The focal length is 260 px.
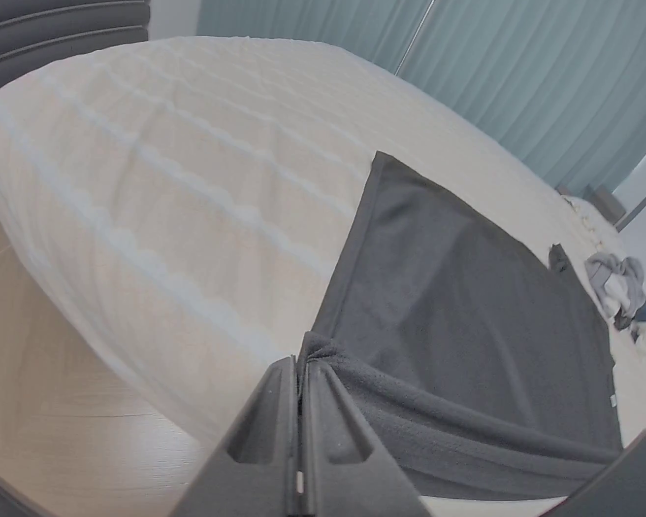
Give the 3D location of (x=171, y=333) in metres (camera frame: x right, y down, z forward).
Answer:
(-0.090, 0.047, 0.137)

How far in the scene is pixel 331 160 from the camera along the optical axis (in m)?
0.295

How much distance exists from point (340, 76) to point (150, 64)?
0.503m

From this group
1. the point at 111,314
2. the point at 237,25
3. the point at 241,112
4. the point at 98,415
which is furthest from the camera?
the point at 237,25

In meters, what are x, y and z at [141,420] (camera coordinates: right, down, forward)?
(-0.336, 0.322, 0.375)

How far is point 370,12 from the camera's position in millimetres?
1107

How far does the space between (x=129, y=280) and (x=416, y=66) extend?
1.745m

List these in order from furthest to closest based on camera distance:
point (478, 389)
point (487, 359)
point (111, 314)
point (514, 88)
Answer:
point (514, 88) → point (487, 359) → point (478, 389) → point (111, 314)

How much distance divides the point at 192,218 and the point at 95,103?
21.2cm

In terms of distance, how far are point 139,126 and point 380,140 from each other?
13.97 inches

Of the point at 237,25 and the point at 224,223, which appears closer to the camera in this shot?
the point at 224,223

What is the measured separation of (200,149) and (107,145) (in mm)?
91

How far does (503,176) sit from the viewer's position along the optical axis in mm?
664

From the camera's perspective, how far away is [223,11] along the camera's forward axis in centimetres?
132.3

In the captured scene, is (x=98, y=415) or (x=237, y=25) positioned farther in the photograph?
(x=237, y=25)

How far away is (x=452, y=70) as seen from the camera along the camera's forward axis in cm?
119.0

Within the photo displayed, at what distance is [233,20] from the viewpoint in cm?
136.4

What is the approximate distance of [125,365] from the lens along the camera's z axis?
7.32 inches

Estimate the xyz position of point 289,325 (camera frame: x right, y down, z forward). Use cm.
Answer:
(-2.1, 4.3, 16.3)

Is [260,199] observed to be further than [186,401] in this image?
Yes

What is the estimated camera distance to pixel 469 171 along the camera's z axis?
519 millimetres

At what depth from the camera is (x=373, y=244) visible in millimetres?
237

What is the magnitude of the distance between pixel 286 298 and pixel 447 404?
13.2cm
